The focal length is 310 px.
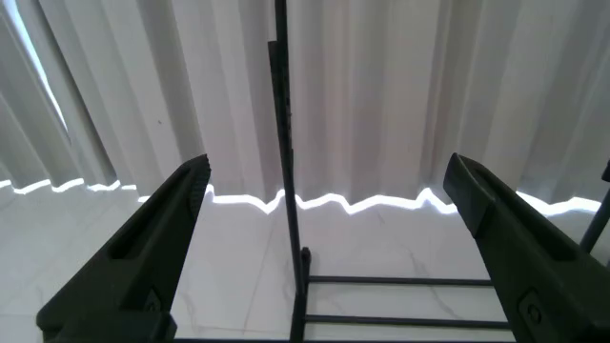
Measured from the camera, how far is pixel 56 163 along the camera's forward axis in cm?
143.3

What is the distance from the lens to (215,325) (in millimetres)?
871

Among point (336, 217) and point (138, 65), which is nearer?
point (138, 65)

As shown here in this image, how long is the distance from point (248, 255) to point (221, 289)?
0.485ft

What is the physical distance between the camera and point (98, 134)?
120.7 cm

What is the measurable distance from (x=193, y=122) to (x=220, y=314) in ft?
2.216

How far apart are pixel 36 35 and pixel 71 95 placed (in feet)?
0.724

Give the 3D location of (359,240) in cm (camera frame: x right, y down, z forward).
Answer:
(20.4, 24.5, 112.5)

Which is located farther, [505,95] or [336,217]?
[336,217]

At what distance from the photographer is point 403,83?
1.011m

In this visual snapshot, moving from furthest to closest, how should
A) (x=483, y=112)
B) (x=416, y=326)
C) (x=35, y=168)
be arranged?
(x=35, y=168) → (x=483, y=112) → (x=416, y=326)

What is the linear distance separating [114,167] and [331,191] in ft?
3.109

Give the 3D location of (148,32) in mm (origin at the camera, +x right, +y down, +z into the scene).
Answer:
(-498, -451, 983)

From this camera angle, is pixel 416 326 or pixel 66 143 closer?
pixel 416 326

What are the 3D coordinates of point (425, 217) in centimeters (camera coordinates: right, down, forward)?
(47.3, 17.3, 119.8)

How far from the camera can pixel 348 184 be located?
3.844 ft

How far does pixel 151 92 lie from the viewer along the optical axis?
42.45 inches

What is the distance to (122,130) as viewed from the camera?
116.0 centimetres

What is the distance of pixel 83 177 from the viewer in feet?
4.775

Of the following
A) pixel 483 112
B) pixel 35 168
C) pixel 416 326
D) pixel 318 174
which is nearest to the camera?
pixel 416 326

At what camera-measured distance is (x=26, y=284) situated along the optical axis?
1.013m

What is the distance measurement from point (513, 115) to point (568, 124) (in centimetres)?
18.9

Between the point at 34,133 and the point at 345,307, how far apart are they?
4.878 feet
